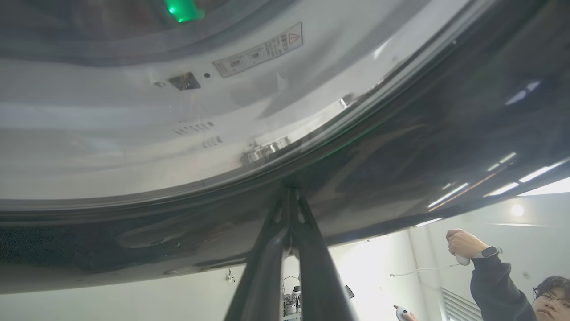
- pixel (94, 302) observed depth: 521 millimetres
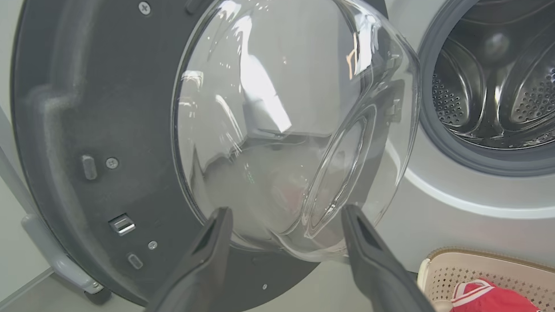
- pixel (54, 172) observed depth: 153 millimetres
